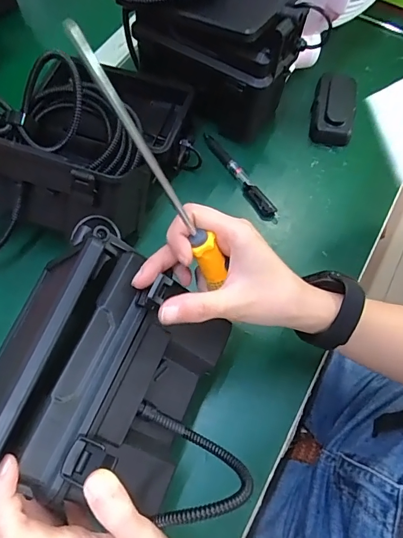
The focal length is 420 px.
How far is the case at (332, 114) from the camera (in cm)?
53.4
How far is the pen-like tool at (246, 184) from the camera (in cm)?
49.5
